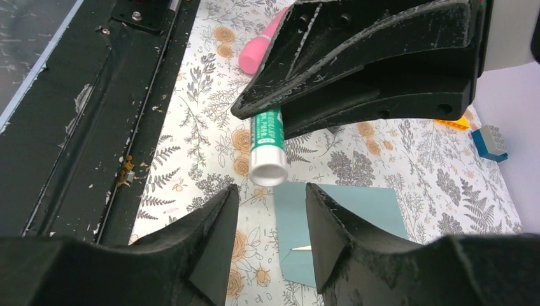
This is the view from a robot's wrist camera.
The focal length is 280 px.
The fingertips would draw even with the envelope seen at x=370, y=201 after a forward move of 14.3cm.
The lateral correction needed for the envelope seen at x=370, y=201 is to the right.
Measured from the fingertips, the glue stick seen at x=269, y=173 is 1.5cm away.
